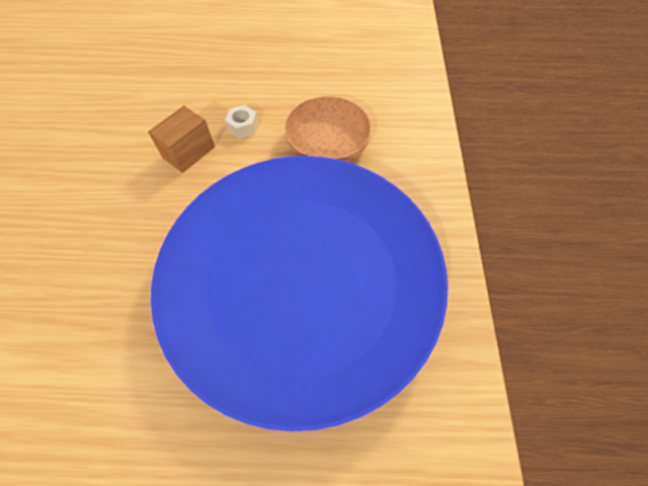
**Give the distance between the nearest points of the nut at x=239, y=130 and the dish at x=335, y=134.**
approx. 1.6 inches

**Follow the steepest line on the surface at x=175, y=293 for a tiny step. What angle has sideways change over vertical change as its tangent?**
approx. 58 degrees

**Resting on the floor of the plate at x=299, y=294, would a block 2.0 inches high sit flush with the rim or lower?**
no

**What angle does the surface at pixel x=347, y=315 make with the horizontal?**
approx. 0 degrees

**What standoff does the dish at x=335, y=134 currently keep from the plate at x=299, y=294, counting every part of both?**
approx. 0.3 inches

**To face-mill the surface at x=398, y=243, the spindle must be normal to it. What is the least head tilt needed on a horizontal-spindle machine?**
approx. 62 degrees

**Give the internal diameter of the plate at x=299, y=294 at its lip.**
approx. 9.7 inches

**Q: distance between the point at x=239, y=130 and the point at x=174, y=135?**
approx. 2.9 inches

